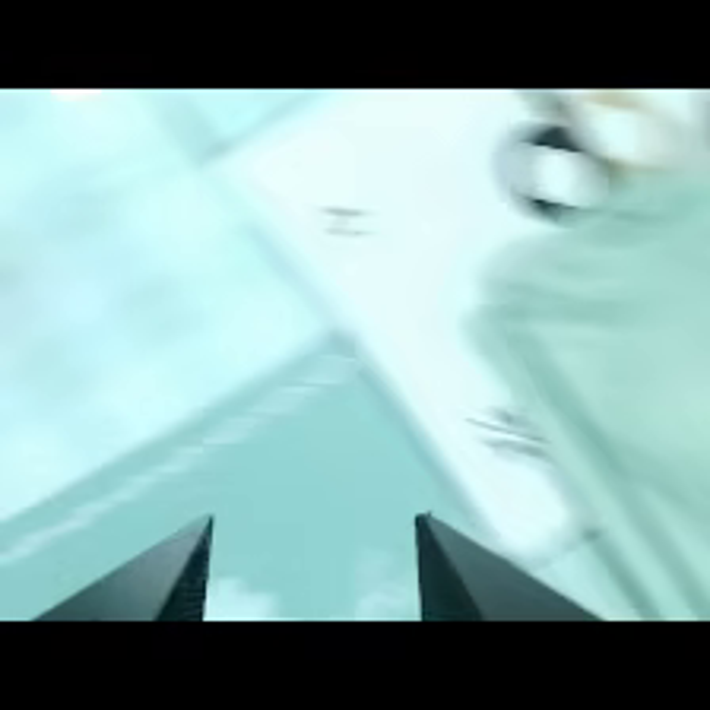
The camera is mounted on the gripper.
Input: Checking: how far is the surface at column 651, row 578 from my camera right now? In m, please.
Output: ~0.414 metres
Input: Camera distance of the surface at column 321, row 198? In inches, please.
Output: ~18.1 inches
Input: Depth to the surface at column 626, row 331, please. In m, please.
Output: ~0.442 metres
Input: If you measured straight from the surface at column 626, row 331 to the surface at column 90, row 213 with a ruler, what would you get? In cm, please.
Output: ~33.7 centimetres
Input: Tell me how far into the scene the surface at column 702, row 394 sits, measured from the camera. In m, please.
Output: ~0.434 metres
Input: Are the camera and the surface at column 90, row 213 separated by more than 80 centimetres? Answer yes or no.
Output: no
